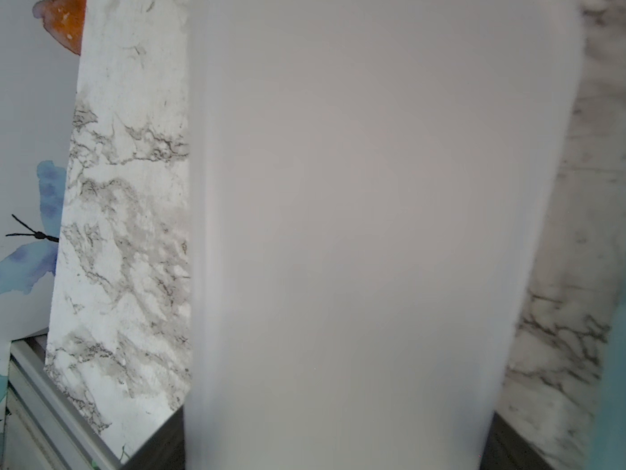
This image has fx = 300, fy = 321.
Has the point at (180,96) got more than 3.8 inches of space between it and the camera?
Yes

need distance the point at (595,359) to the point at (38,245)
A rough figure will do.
18 inches

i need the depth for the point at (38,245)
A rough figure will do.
13 inches

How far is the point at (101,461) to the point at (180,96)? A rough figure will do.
10 inches

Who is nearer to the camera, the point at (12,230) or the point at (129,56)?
The point at (129,56)

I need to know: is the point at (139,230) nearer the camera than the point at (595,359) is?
No

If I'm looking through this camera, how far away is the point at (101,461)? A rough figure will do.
9 inches

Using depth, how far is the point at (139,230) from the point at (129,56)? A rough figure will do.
5 inches

